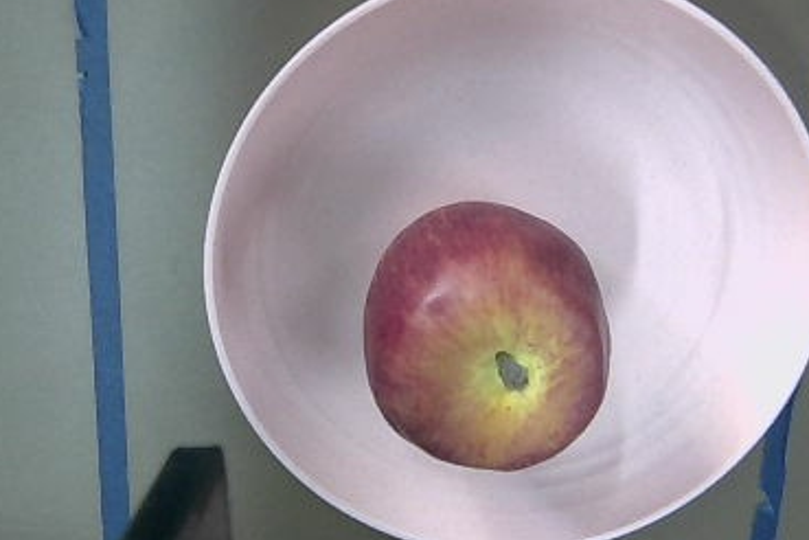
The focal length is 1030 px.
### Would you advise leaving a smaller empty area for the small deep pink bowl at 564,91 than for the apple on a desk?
no

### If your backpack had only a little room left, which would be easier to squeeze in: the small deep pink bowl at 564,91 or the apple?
the apple

